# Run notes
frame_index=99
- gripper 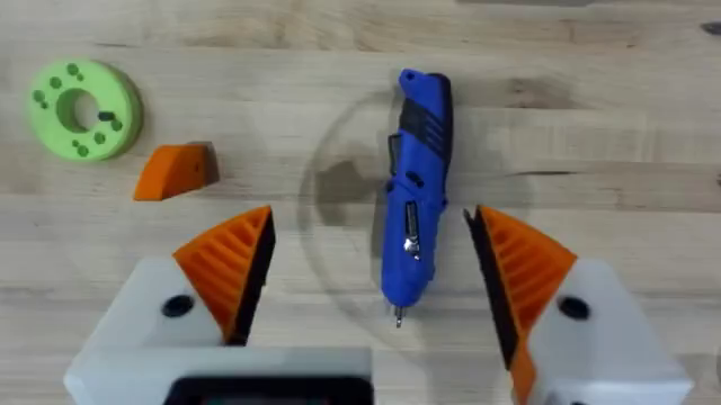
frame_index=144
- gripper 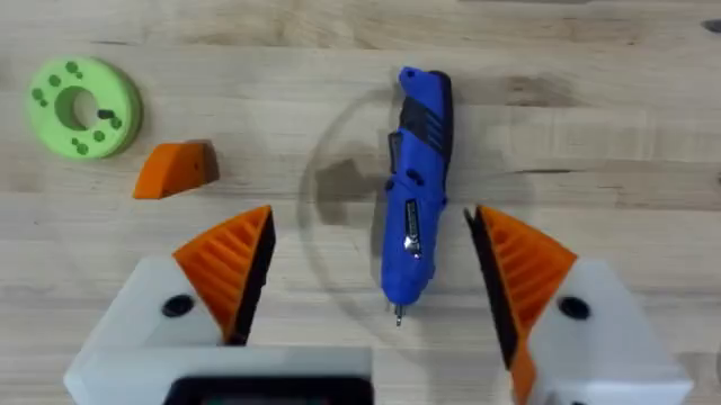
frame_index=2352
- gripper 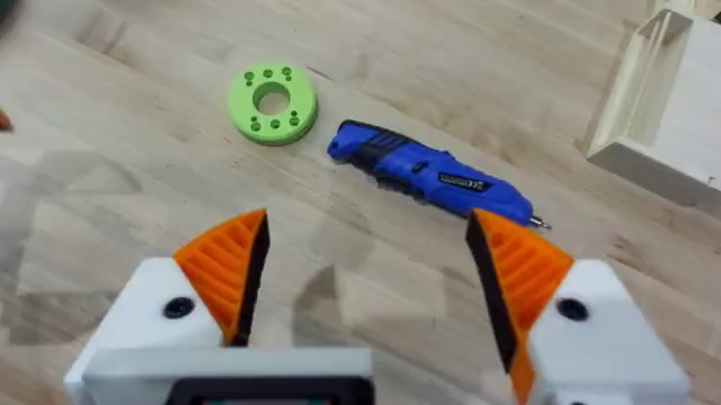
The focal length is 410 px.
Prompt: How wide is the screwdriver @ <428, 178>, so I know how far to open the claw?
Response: Approx. 5.1cm.

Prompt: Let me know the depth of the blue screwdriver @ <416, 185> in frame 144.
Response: Approx. 34.2cm.

